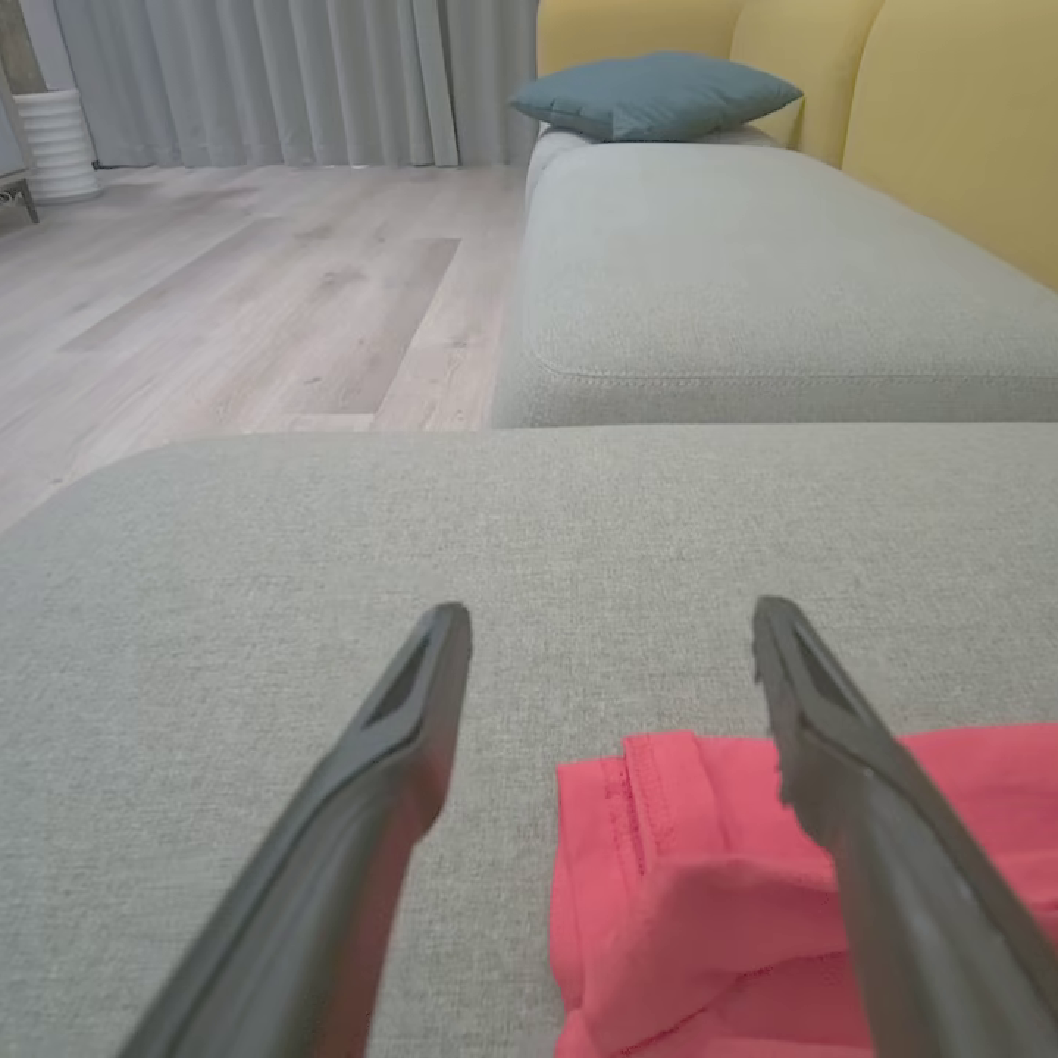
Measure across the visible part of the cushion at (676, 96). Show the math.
Actual span ~ 63.4 cm
Edges: (513, 96), (798, 96)
Span in the image = 798 - 513 = 285 px
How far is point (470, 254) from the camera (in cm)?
203.8
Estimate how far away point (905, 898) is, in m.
0.062
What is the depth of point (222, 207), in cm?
253.0
